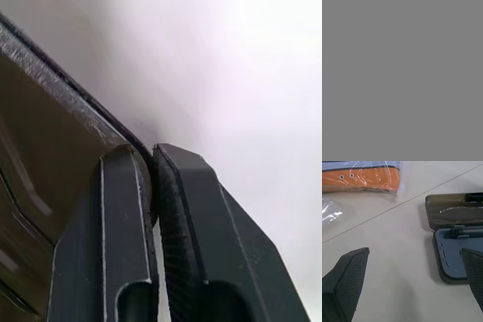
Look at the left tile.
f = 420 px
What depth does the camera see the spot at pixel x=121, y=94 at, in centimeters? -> About 10.5 centimeters
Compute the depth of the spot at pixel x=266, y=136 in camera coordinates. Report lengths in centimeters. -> About 11.1 centimeters
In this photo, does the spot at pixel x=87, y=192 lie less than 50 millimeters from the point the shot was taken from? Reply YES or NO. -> NO
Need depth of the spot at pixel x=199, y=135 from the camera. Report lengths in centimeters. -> About 10.9 centimeters
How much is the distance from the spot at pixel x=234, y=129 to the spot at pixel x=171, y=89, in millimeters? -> About 19 millimeters
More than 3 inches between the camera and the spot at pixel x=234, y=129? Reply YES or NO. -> YES
